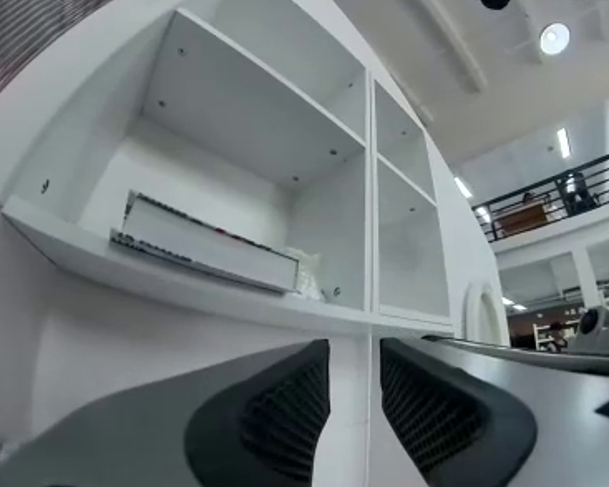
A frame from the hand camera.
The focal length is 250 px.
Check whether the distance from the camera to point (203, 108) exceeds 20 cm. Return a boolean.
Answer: True
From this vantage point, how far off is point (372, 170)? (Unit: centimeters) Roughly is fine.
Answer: Approximately 44 cm.
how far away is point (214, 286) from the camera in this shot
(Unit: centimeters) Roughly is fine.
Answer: Depth: 23 cm.
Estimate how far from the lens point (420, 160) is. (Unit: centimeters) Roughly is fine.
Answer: Approximately 70 cm.
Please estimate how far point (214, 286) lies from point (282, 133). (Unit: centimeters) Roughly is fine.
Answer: 33 cm
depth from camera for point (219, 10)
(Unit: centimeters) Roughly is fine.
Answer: Close to 46 cm.
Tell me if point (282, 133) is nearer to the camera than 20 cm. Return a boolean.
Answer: False
